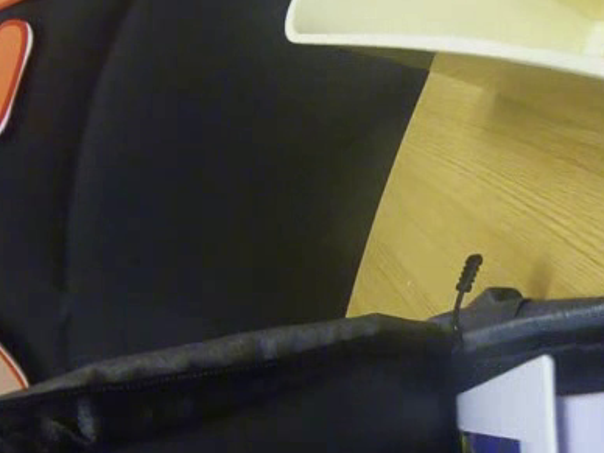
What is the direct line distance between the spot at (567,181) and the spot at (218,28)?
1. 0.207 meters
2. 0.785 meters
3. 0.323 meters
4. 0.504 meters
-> 3.
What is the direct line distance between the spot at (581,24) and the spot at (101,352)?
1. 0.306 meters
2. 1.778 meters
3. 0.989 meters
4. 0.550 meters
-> 4.
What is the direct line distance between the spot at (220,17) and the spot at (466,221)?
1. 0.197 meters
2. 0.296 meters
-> 2.
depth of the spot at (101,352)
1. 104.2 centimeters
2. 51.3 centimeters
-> 2.
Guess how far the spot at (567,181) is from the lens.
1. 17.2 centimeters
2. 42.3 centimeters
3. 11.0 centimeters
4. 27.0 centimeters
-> 4.
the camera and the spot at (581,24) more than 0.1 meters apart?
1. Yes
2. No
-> 1.
